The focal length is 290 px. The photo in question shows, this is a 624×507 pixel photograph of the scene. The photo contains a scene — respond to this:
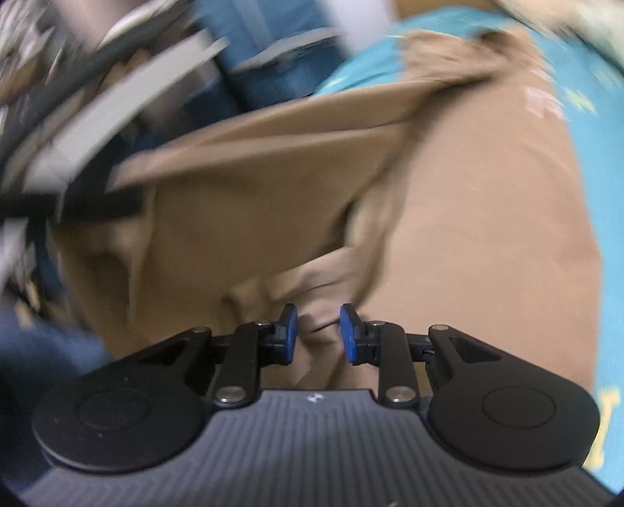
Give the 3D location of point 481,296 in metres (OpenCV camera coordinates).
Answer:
(0.104, 0.034, 0.159)

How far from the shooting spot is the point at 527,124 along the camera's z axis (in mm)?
231

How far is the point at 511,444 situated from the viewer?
0.035 metres

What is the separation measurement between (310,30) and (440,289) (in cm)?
133.1

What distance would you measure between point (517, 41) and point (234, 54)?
1.450 m

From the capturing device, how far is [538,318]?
5.18 inches

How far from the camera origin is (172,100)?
1.289m

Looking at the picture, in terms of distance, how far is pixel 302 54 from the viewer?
934 millimetres

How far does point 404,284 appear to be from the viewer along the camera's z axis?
188 mm

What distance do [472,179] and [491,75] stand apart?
0.747 ft

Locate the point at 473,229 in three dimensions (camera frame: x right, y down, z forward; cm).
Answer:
(11.6, -0.9, 19.2)

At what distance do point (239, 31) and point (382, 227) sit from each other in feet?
5.033

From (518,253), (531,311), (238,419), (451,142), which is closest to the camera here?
(238,419)

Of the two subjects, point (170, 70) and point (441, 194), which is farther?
point (170, 70)

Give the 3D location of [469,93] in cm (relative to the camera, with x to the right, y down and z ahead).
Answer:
(19.9, -19.3, 30.4)

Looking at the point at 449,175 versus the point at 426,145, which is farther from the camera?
the point at 426,145

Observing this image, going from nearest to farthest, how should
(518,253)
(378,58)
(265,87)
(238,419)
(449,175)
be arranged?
(238,419), (518,253), (449,175), (378,58), (265,87)

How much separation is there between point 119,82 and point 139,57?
0.110 metres

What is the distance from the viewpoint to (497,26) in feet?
1.614

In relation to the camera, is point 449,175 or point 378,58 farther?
point 378,58

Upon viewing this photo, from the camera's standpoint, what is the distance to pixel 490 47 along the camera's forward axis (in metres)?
0.332

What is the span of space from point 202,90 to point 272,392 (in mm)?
1432

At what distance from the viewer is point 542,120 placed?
22.2 centimetres
